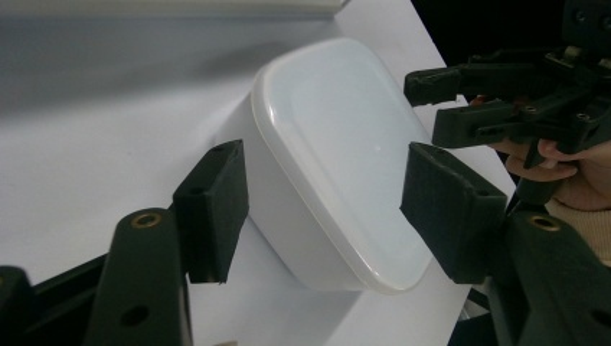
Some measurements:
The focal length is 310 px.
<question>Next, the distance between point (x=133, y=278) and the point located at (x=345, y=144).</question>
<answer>10.8 centimeters.</answer>
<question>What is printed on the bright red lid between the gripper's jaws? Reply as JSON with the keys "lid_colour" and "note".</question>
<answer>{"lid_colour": "white", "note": "The lid is white, not bright red, and no printing is visible on it."}</answer>
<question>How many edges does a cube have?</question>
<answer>A cube has 12 edges.</answer>
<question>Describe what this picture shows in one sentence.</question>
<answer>A white lidded container sits on a pale surface between the dark jaws of a gripper, with a hand and another dark gripper-like device at the right.</answer>
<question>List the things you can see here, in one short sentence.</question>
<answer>I can see a white container with a lid, dark gripper jaws, another dark mechanical device, part of a hand, a beige sleeve and a pale surface.</answer>
